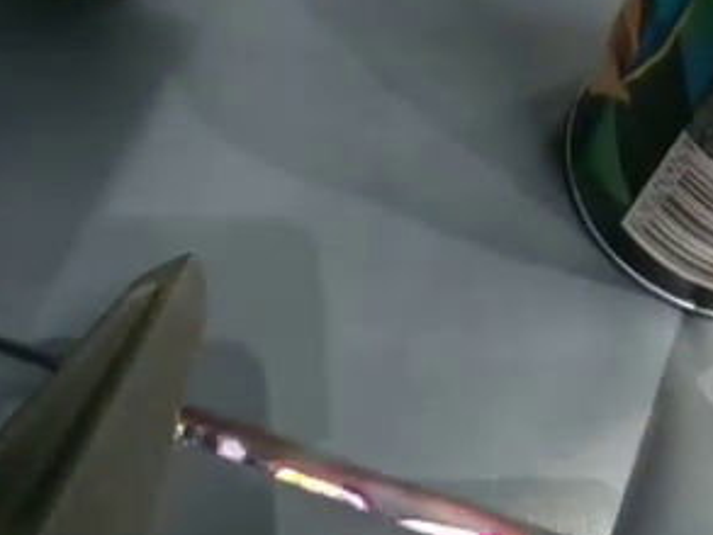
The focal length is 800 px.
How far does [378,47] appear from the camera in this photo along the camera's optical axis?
173 millimetres

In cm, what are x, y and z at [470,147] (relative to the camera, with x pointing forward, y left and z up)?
(16.2, -2.3, 2.4)

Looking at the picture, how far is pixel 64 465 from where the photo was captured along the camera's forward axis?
86mm

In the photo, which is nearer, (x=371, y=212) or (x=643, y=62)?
(x=643, y=62)

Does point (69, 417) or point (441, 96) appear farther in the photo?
point (441, 96)

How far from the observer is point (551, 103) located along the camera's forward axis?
0.541ft

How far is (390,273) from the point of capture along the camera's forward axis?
0.154 meters

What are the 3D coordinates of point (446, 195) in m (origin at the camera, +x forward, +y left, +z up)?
(0.159, -0.018, 0.014)

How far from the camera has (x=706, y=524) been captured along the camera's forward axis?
13.2 cm

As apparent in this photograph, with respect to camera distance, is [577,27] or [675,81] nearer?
[675,81]

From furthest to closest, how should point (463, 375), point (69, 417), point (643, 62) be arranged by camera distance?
1. point (463, 375)
2. point (643, 62)
3. point (69, 417)

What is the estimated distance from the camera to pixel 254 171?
0.537ft

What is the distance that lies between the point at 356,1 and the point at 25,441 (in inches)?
4.76

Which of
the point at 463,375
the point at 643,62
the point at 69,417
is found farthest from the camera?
the point at 463,375

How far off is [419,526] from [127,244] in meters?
0.076

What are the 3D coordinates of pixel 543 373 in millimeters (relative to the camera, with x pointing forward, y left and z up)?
(144, -34, -19)

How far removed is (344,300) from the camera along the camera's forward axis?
15.2cm

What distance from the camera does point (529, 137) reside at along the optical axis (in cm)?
16.2

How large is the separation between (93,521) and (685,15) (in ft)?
0.310

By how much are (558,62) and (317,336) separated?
3.02 inches

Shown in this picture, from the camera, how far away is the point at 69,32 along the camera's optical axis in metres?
0.178

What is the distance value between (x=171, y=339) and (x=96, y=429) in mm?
25

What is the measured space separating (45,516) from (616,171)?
0.332ft
